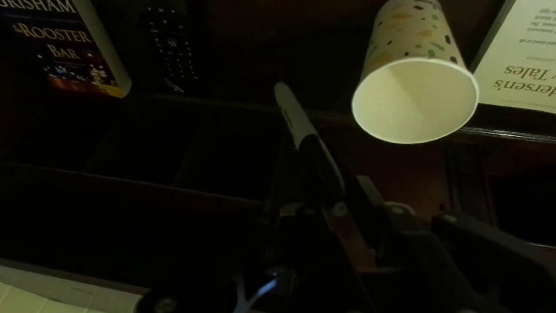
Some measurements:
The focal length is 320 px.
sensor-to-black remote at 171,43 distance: 339mm
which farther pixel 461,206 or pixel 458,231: pixel 461,206
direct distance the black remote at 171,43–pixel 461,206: 356mm
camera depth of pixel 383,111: 274mm
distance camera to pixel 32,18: 346mm
